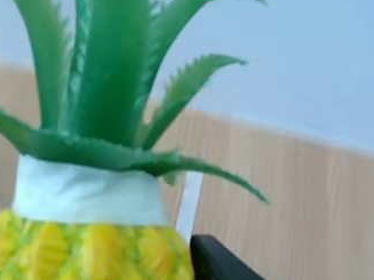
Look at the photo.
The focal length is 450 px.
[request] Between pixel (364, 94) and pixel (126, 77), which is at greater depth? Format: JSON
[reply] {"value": "pixel (364, 94)"}
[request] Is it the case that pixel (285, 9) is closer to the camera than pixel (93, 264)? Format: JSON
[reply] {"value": false}
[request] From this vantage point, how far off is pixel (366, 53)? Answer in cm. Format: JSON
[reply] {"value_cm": 31.0}
